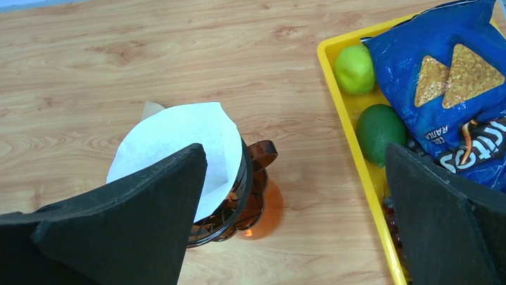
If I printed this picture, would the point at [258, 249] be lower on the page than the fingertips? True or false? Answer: True.
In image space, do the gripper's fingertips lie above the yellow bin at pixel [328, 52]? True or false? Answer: False.
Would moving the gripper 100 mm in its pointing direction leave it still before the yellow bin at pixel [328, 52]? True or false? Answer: True
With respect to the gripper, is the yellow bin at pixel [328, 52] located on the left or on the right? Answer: Going by the photo, right.
